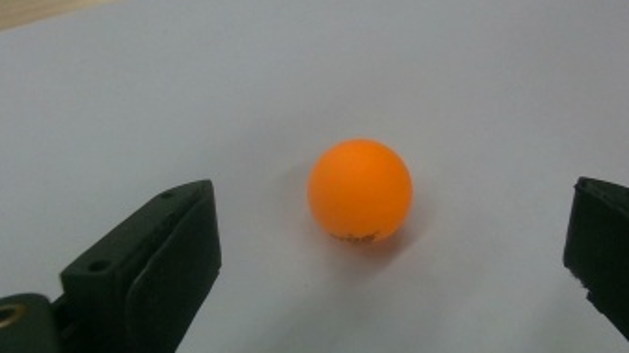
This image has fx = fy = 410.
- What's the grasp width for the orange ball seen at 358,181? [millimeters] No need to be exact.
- 38 mm
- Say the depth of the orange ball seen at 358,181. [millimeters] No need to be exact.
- 141 mm
